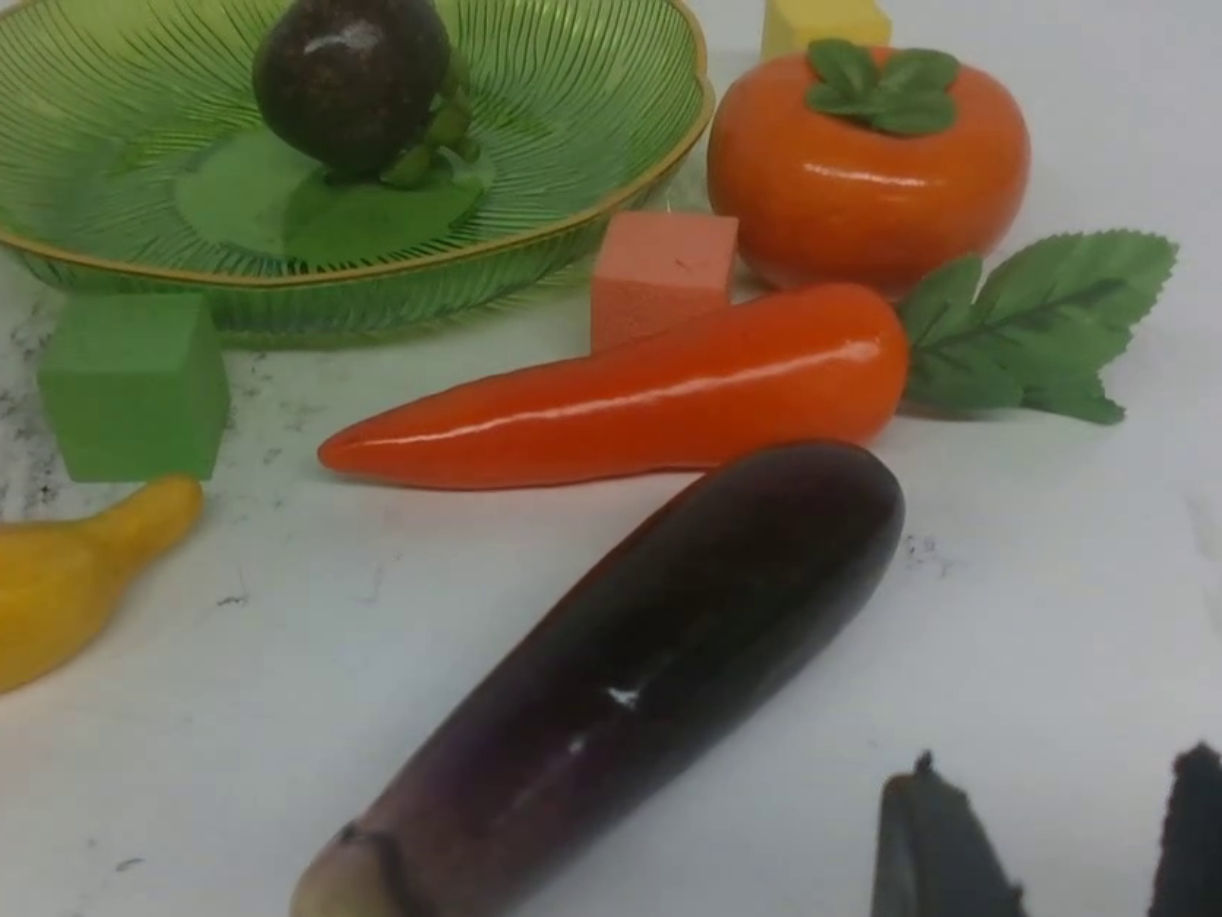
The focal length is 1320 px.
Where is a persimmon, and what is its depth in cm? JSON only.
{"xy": [864, 161], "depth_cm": 34.4}
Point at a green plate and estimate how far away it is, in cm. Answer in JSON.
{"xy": [66, 192], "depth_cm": 42.5}
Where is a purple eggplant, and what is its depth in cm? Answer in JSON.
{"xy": [608, 686], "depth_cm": 23.8}
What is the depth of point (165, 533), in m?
0.31
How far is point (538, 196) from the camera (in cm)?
43.2
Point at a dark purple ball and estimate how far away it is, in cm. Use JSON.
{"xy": [350, 73], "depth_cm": 39.2}
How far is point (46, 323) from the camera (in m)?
0.39
